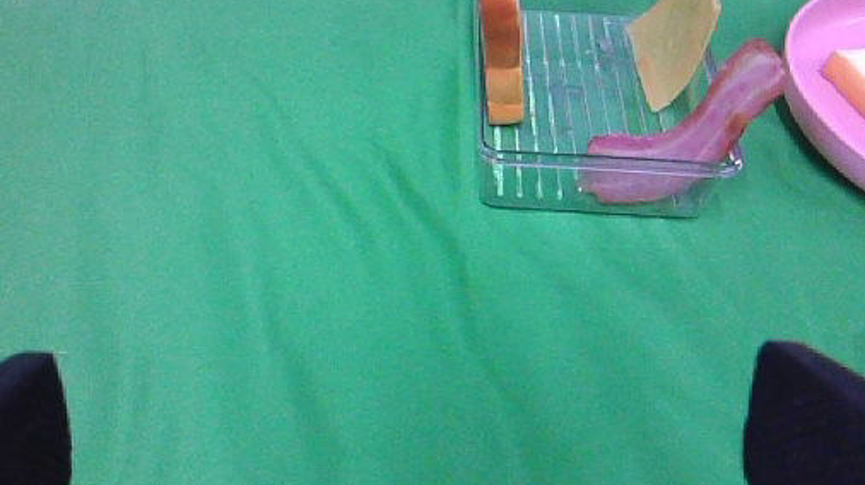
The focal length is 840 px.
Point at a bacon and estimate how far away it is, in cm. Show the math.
Pixel: (749, 81)
Endpoints: (592, 193), (785, 71)
Size in pixels = sqrt((785 - 592)**2 + (193 - 71)**2) = 228 px
Actual size ~ 11.2 cm
Distance = focal length * actual size / size in pixels = 840 * 11.2 / 228 = 41.3 cm
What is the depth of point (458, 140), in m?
0.495
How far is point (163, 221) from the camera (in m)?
0.447
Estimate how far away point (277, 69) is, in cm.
52.7
